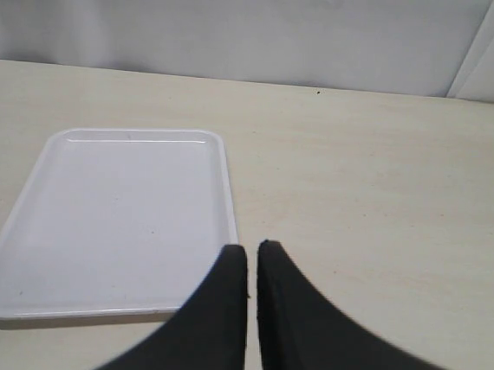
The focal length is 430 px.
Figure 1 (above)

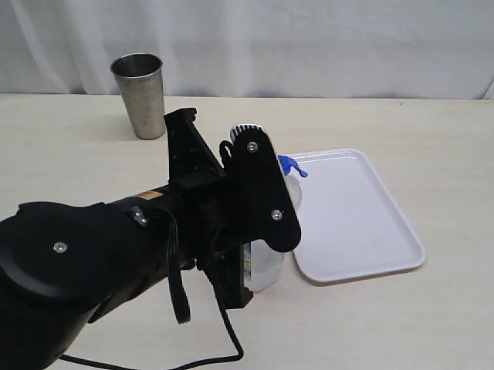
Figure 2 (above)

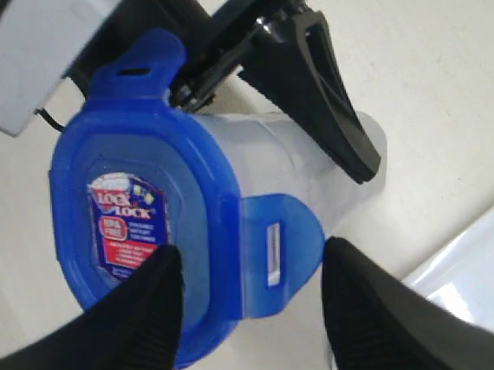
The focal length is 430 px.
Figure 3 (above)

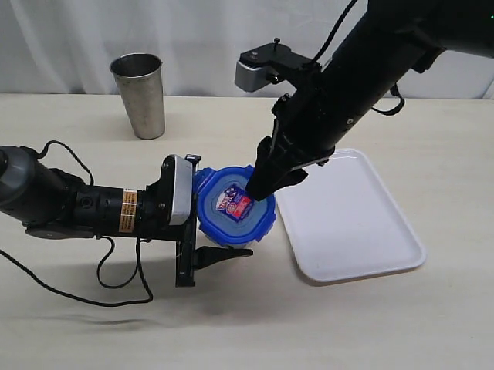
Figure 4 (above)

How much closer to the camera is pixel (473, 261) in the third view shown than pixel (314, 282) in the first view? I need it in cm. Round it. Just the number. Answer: 8
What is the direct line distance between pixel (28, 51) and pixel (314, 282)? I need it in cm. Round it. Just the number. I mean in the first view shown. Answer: 60
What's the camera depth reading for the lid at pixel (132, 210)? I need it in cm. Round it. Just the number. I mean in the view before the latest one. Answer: 12
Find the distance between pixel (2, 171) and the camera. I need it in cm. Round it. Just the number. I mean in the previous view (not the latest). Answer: 38
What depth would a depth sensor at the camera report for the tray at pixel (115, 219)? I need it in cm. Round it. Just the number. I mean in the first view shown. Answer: 40
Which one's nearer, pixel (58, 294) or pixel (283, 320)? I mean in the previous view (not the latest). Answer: pixel (283, 320)
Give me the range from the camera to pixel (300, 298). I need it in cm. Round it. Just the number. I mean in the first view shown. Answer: 8
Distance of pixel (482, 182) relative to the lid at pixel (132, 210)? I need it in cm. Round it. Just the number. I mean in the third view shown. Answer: 24
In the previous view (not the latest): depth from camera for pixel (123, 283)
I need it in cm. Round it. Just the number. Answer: 9
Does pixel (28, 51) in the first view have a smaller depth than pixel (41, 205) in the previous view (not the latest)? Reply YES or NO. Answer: NO
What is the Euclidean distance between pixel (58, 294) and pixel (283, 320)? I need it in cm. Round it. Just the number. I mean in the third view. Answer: 20
